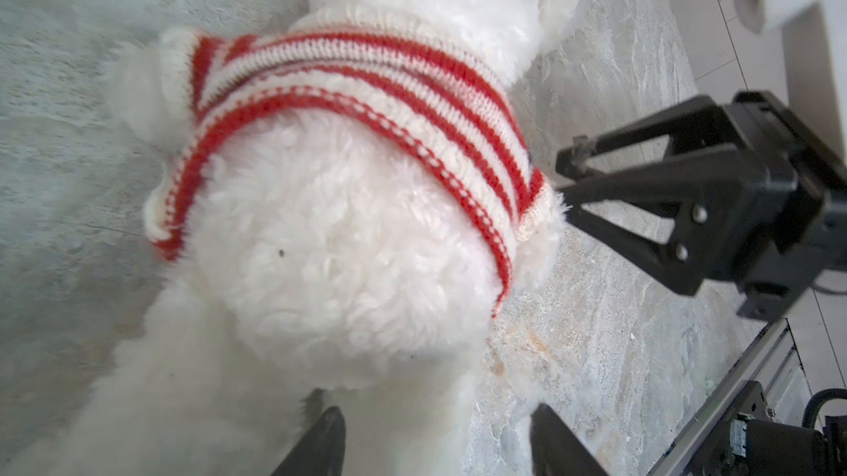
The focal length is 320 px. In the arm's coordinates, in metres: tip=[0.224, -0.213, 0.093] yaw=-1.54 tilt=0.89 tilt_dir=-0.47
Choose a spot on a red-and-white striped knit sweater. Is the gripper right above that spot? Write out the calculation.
Red-and-white striped knit sweater: pixel (400, 81)
Going straight down, the gripper lands at: (345, 387)
Error right in the picture ≈ -0.021 m (as if seen from straight overhead; perspective puts the point's pixel right of the landing spot)
Error up in the picture ≈ 0.091 m
Picture right, in the arm's axes = (cos(yaw), sin(yaw)) = (cos(-1.54), sin(-1.54)) = (0.031, -1.000)
Picture up, in the arm's axes = (-sin(yaw), cos(yaw)) = (1.000, 0.031)
Move = error right × picture right + error up × picture up = -0.021 × (0.031, -1.000) + 0.091 × (1.000, 0.031) = (0.090, 0.024) m
Goal = tip + move = (0.224, -0.213) + (0.090, 0.024) = (0.314, -0.189) m
Length of the move = √(0.090² + 0.024²) = 0.093 m
Lined up (within 0.02 m)? 0.093 ≥ 0.02, so no
